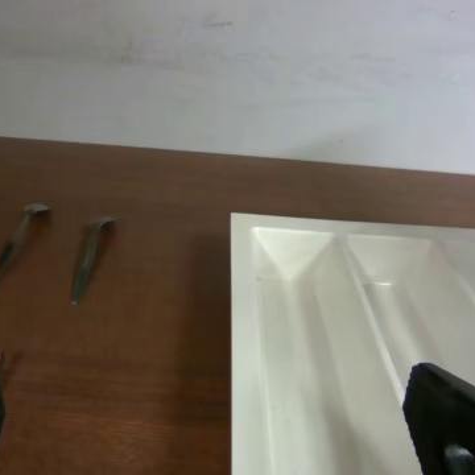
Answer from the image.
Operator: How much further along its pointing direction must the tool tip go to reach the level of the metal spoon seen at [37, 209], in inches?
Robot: 13.9
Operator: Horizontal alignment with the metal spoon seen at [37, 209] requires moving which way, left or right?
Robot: left
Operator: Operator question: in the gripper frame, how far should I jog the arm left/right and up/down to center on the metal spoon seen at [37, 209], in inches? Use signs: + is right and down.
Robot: -7.2, 4.0
